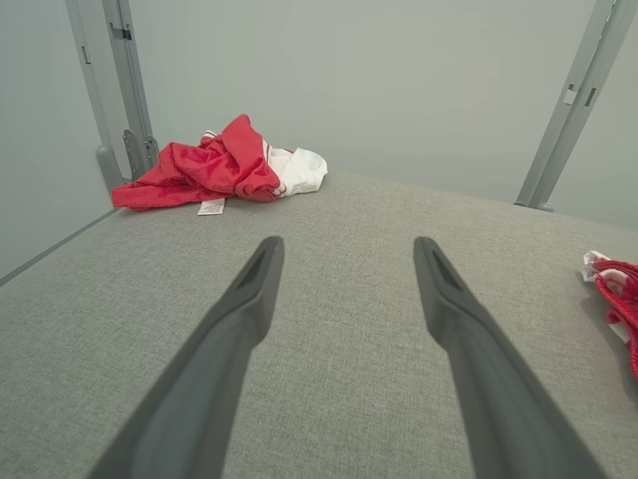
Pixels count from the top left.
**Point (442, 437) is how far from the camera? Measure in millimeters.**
Approximately 179 mm.

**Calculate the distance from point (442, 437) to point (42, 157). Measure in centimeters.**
74.0 cm or so.

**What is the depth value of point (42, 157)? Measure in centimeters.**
Approximately 58.5 cm.

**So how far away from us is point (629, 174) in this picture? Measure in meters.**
I'd say 0.598 m.

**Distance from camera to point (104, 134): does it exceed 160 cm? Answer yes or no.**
No

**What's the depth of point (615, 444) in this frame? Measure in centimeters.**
Maybe 17.9 cm.

